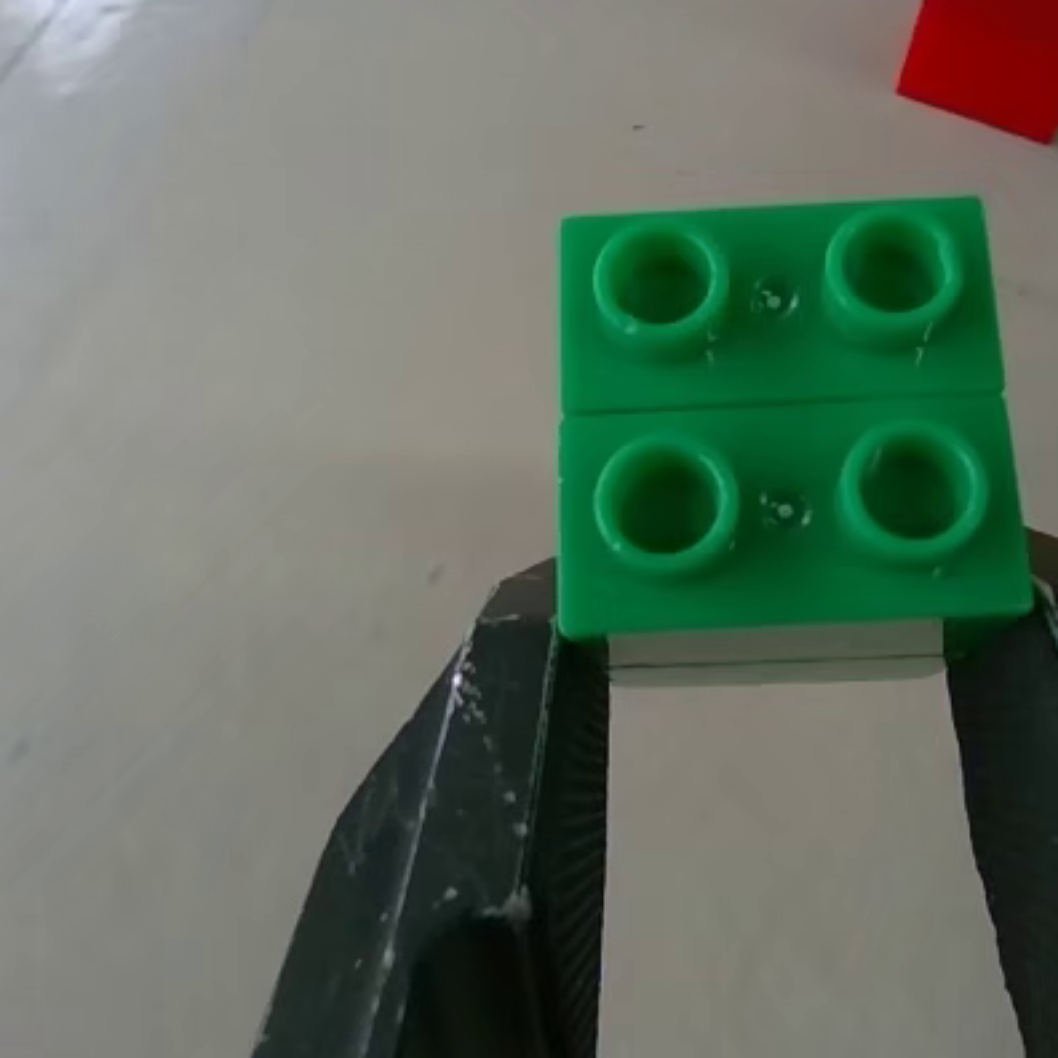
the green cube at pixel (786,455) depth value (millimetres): 80
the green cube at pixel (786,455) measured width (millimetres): 34
